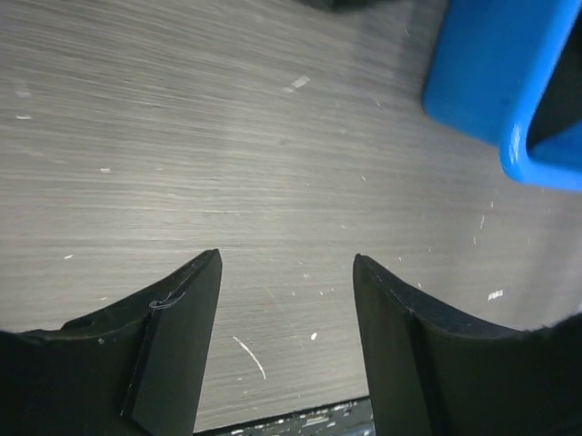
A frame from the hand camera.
How far from the tips of my gripper is the blue bin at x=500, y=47? I need it in cm.
Answer:
23cm
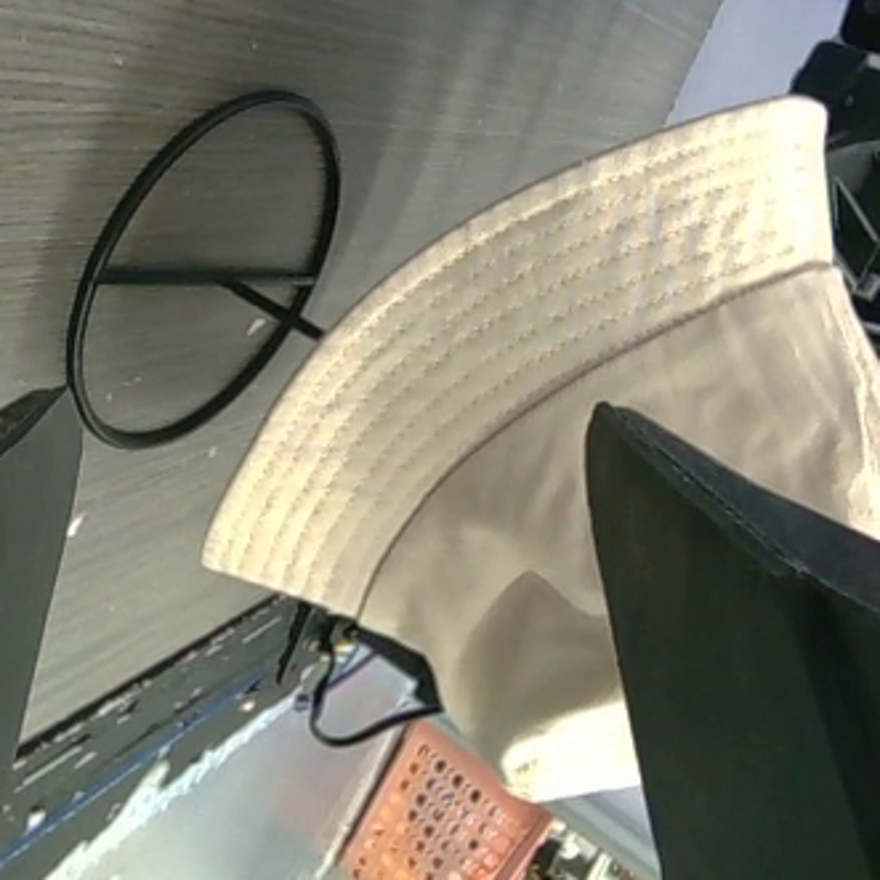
How far from the tips of my gripper is the beige hat? I need it in cm.
Answer:
14cm
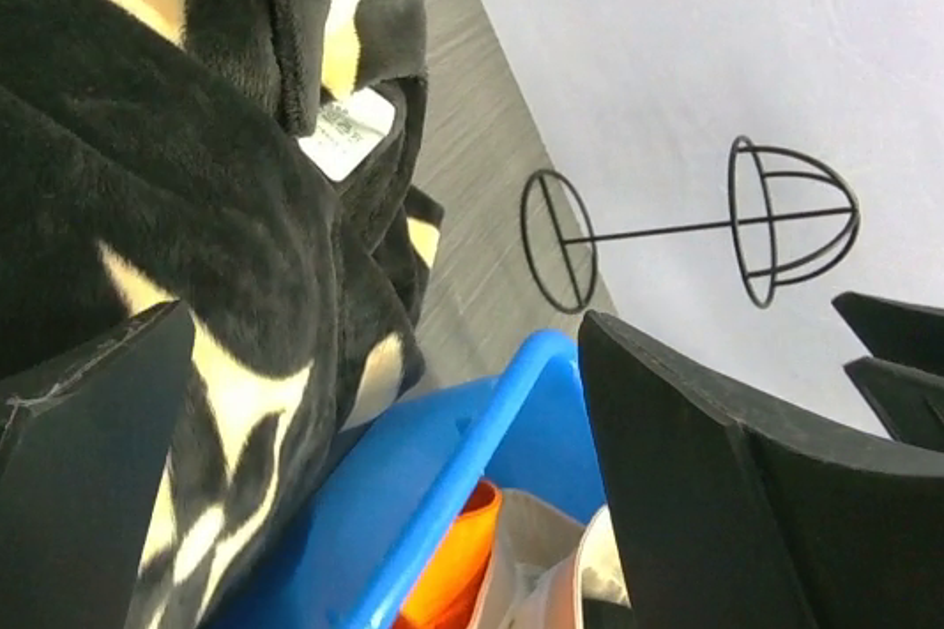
How far from the tips of my gripper is the blue bin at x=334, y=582? I need it in cm.
Answer:
17cm
